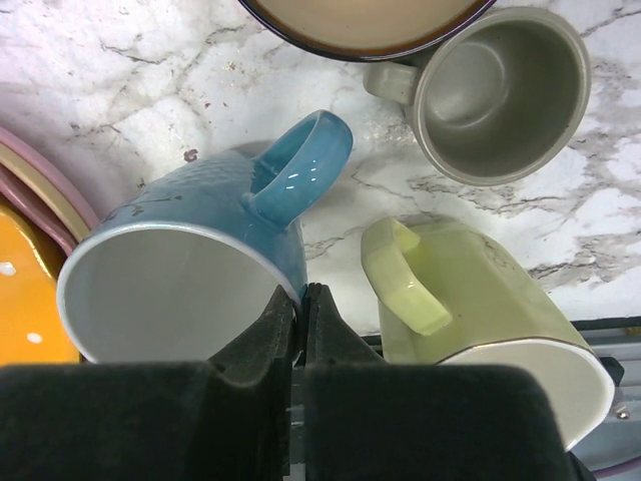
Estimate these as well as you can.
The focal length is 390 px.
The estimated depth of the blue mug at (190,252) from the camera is 6.9 inches.
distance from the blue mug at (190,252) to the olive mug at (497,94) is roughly 6.6 inches
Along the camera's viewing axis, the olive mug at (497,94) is 7.6 inches out.
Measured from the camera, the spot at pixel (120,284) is 5.8 inches away.
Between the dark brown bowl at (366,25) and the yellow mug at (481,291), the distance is 4.4 inches.
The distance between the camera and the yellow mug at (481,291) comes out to 6.2 inches.
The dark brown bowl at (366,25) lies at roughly 5.6 inches from the camera.
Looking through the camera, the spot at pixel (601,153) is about 8.5 inches away.
